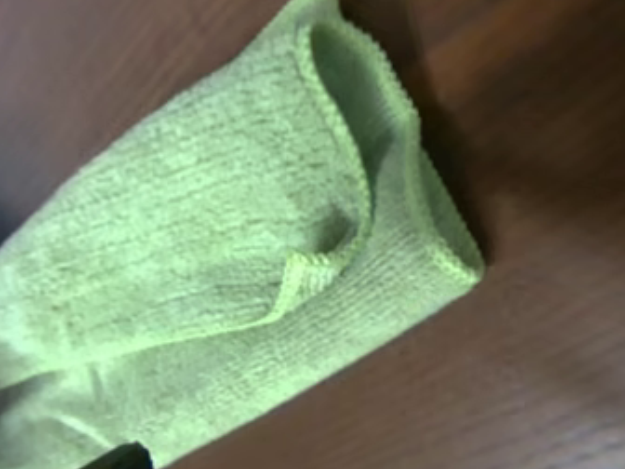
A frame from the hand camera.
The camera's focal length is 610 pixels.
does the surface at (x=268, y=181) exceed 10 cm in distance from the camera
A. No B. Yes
B. Yes
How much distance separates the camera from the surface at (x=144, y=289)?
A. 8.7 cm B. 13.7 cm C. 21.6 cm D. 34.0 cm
C. 21.6 cm
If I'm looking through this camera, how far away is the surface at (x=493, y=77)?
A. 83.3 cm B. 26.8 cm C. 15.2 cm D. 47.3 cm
C. 15.2 cm
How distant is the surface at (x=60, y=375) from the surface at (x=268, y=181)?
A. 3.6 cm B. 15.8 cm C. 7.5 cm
B. 15.8 cm
